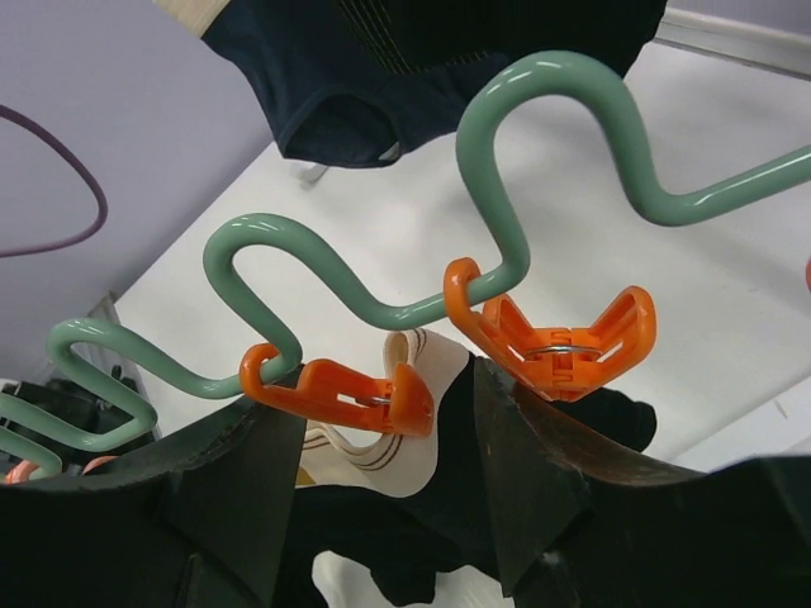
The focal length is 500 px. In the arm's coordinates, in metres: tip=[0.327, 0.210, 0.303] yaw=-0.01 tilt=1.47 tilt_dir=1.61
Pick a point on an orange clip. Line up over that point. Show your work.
Orange clip: pixel (398, 404)
Going straight down, the gripper lands at: (563, 524)
Error right in the picture ≈ 0.006 m (as if seen from straight overhead; perspective puts the point's pixel left of the landing spot)
Error up in the picture ≈ -0.015 m (as if seen from straight overhead; perspective puts the point's pixel above the landing spot)
Picture right, in the arm's axes = (cos(yaw), sin(yaw)) = (cos(-0.01), sin(-0.01)) = (1.000, -0.010)
Picture up, in the arm's axes = (-sin(yaw), cos(yaw)) = (0.010, 1.000)
Move = error right * picture right + error up * picture up = 0.006 * (1.000, -0.010) + (-0.015) * (0.010, 1.000) = (0.006, -0.015) m
Goal = tip + move = (0.327, 0.210) + (0.006, -0.015) = (0.333, 0.195) m
Distance to move = sqrt(0.006^2 + (-0.015)^2) = 0.016 m
Lined up before moving (within 0.02 m)? 0.016 < 0.02, so yes
